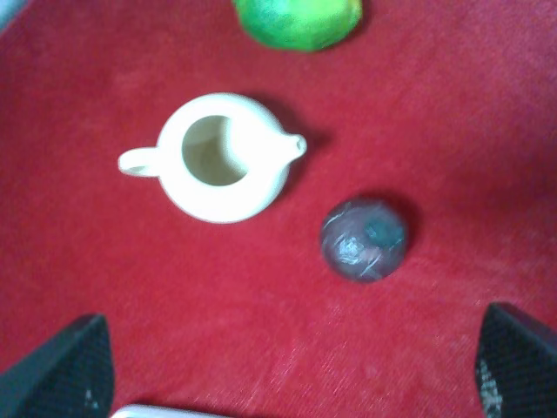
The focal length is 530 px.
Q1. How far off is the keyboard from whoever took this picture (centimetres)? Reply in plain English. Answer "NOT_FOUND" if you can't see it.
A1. NOT_FOUND

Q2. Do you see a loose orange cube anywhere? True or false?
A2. false

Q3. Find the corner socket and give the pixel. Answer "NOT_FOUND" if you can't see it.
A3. NOT_FOUND

Q4. From the camera's point of view, is the ball more than 20 centimetres away? True or false? Answer "NOT_FOUND" if you can't see it.
A4. true

